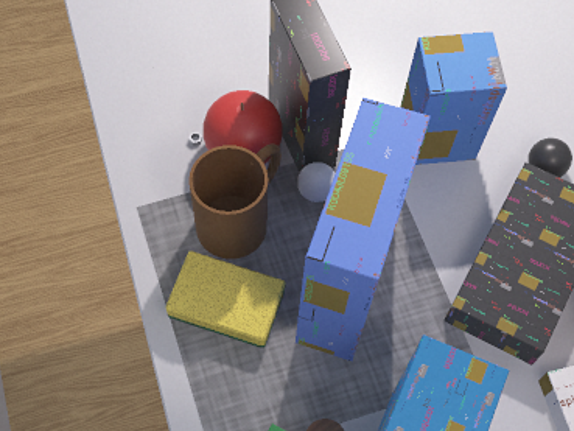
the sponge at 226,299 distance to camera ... 81.9 cm
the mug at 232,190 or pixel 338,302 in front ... Pixel 338,302
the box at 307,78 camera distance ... 76.7 cm
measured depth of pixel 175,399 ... 79.8 cm
